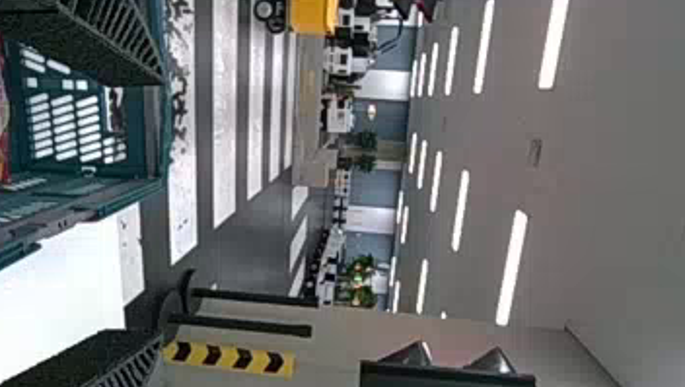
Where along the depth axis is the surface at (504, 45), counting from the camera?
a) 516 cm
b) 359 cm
a
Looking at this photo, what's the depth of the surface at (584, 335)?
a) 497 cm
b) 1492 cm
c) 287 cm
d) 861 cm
c
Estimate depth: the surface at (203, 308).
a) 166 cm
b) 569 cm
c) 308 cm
c
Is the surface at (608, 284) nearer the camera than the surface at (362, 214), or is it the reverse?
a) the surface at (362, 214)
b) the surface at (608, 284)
b
